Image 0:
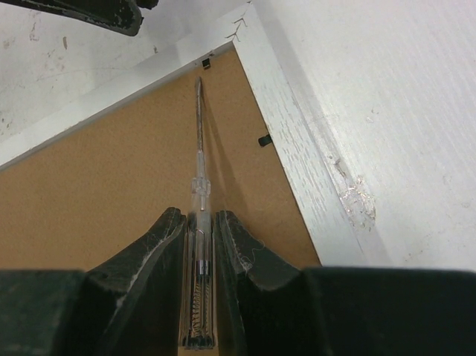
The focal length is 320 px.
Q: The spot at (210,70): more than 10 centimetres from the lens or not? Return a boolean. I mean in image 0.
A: True
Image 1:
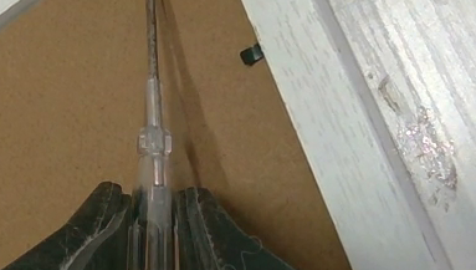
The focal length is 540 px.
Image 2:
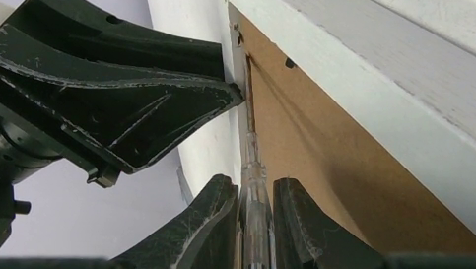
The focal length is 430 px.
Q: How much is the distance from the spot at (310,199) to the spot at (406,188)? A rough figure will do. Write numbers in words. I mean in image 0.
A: Five centimetres
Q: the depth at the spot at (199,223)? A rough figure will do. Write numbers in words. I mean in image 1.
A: Eleven centimetres
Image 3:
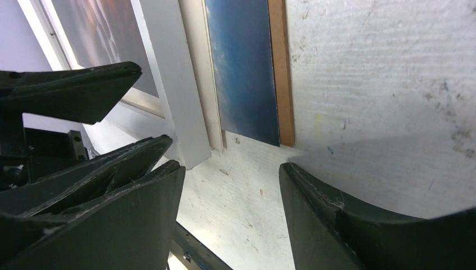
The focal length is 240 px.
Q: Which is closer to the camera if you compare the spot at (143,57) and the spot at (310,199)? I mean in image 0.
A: The spot at (310,199)
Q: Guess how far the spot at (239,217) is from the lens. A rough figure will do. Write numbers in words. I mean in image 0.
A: Sixteen centimetres
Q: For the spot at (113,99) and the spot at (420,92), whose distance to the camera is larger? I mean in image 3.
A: The spot at (113,99)
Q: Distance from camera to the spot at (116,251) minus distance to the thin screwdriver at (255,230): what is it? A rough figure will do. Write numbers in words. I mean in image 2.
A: Eighty-five centimetres
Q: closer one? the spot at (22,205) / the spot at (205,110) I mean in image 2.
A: The spot at (205,110)
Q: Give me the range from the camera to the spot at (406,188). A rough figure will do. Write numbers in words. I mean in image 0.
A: Sixteen centimetres
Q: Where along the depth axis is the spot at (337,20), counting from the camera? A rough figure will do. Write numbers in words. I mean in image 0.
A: Eighteen centimetres
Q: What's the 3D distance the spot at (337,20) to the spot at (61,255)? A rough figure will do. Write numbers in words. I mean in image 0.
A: Twenty-one centimetres
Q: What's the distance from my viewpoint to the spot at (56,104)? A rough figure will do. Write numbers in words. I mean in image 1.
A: Eighteen centimetres
